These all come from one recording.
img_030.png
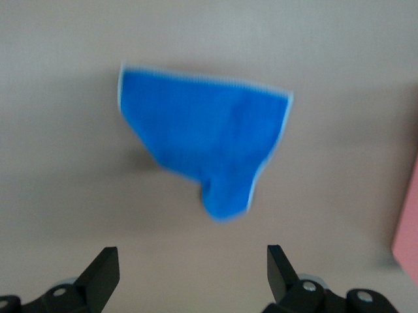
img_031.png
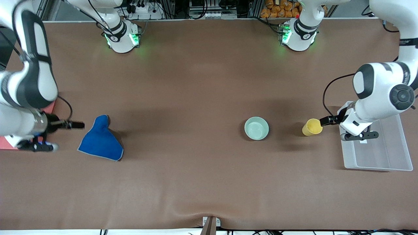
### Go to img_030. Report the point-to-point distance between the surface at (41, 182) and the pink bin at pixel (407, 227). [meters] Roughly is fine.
about 0.58 m

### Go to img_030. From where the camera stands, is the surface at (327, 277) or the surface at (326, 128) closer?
the surface at (326, 128)

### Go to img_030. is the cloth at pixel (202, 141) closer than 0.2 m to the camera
no

